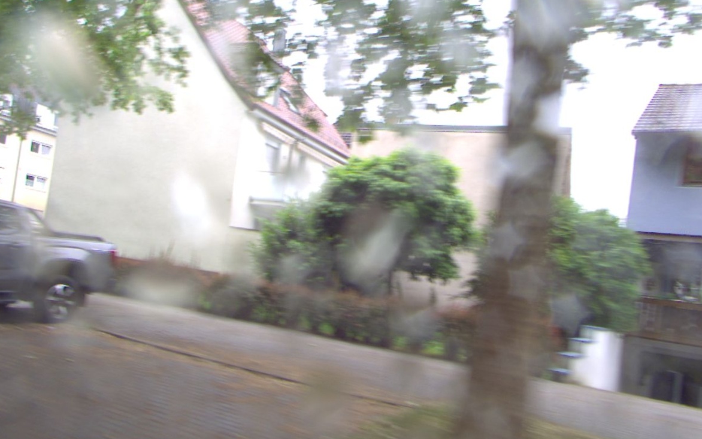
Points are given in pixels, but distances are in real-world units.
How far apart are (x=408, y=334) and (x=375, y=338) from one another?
82 centimetres

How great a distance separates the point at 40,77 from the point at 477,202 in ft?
39.7

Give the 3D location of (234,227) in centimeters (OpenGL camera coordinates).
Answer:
(-434, -29, -2214)

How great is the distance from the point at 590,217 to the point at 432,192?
3926mm

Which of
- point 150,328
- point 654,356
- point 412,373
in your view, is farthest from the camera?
point 654,356

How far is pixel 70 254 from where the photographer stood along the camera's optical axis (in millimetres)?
9663

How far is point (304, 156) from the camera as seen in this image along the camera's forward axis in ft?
87.3

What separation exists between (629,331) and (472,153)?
677 centimetres

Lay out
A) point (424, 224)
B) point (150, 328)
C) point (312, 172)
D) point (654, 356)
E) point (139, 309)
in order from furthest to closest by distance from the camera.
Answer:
point (312, 172) → point (654, 356) → point (424, 224) → point (139, 309) → point (150, 328)

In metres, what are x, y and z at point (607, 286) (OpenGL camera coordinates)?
(5.77, -1.46, -13.24)

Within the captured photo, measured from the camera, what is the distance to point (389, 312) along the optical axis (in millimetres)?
11476

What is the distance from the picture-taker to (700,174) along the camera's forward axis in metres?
15.2

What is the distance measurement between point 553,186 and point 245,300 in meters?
10.2

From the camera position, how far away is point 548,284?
3.93m

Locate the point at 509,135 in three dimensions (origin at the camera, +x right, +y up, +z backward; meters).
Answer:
(1.03, 0.52, -3.89)

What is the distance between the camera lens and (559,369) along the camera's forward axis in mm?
10265

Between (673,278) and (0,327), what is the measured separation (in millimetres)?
15989

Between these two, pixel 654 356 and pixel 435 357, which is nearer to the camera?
pixel 435 357

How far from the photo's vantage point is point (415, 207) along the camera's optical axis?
1380 centimetres

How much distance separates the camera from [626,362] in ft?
54.6

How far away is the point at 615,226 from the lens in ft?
47.3

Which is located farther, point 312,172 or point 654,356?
point 312,172

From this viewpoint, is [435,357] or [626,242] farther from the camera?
[626,242]
